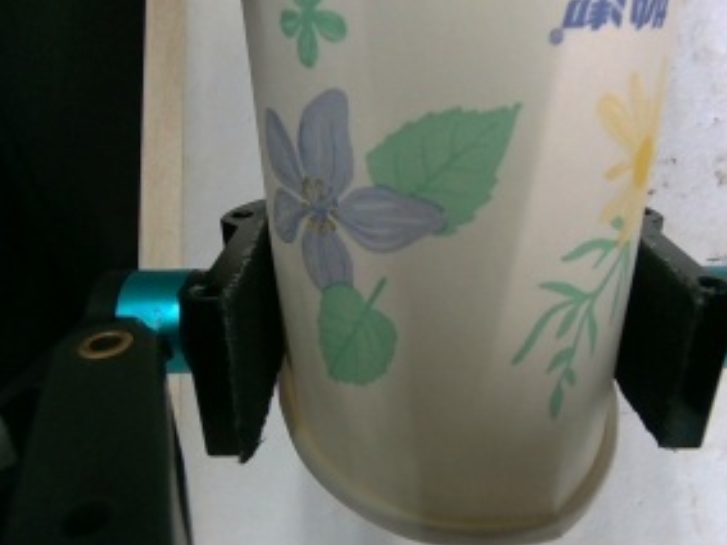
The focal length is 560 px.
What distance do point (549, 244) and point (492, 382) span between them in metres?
0.020

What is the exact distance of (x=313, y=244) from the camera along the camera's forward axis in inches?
2.94

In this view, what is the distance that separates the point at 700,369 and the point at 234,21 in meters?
0.165

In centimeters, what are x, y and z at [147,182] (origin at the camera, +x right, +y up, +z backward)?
(-6.4, 2.7, -16.8)

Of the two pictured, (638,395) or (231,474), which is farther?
(231,474)

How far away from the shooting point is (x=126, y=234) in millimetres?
288

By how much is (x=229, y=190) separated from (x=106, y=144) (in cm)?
15.4

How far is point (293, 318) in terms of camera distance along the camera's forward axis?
0.086 m

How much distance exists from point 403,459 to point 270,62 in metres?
0.058

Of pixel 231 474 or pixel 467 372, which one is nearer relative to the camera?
pixel 467 372

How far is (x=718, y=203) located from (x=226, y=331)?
16.3 centimetres

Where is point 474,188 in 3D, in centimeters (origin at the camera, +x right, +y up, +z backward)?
(1.3, 1.0, -6.5)

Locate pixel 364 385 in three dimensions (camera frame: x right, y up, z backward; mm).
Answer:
(0, -16, -80)

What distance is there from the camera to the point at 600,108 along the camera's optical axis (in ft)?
0.204

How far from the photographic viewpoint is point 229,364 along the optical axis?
7.9cm

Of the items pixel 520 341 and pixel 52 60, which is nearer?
pixel 520 341

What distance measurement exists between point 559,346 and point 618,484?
0.338 feet

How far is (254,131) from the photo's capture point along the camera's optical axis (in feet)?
0.562

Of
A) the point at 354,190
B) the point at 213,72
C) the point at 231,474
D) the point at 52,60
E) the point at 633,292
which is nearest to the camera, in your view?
the point at 354,190

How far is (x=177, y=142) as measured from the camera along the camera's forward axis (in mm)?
171

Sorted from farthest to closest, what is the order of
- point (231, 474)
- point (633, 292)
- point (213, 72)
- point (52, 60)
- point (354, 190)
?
point (52, 60) → point (213, 72) → point (231, 474) → point (633, 292) → point (354, 190)

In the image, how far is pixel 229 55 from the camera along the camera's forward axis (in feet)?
0.579

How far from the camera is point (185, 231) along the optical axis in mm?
166
